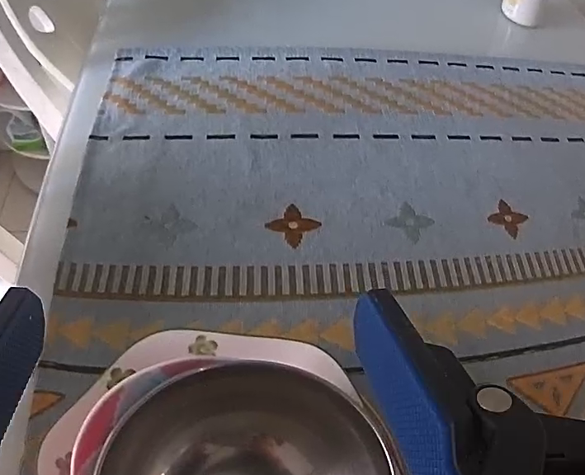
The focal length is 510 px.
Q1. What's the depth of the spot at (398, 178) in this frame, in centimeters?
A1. About 46 centimeters

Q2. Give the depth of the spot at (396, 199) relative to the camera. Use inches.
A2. About 17 inches

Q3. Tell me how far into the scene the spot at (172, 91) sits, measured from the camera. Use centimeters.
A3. About 50 centimeters

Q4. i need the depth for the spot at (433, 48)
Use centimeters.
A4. About 59 centimeters

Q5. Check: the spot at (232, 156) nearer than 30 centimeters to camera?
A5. Nope

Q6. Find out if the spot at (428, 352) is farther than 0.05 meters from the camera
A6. Yep

